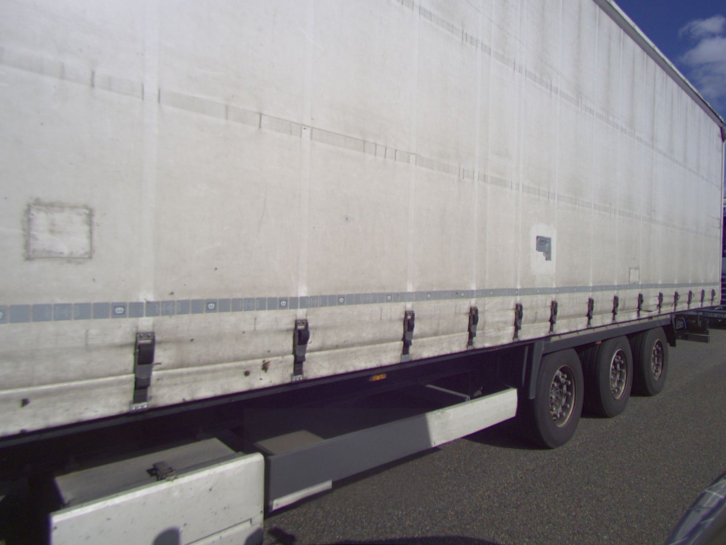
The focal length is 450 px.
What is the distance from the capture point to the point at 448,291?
3.04 m

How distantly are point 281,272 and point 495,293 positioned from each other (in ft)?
5.63

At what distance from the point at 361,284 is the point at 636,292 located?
3856 millimetres

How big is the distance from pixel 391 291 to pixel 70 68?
167 centimetres

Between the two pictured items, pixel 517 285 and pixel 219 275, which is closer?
pixel 219 275

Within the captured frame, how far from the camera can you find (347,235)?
2218 millimetres

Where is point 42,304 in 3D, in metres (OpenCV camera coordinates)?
(-1.05, 0.10, 1.47)

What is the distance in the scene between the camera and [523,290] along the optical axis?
3.25 meters

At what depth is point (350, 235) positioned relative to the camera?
2.17m

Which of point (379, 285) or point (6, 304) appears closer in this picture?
point (6, 304)

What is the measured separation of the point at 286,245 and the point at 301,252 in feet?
0.25

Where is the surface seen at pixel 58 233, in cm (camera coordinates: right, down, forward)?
(-97, -12, 143)

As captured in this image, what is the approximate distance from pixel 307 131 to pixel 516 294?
83.2 inches

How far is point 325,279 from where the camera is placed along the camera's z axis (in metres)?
2.01

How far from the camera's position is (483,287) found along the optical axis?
2.89 m

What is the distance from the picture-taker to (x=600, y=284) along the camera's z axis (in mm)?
4226

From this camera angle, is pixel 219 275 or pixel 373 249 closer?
pixel 219 275

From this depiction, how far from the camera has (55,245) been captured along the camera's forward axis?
1.43 m

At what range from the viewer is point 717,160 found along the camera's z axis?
23.5ft

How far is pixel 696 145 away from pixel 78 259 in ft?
24.7

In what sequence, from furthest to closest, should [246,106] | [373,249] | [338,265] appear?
[373,249] → [338,265] → [246,106]

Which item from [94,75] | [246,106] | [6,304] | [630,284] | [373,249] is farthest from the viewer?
[630,284]

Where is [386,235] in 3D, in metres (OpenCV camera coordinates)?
(0.13, -0.19, 2.39)
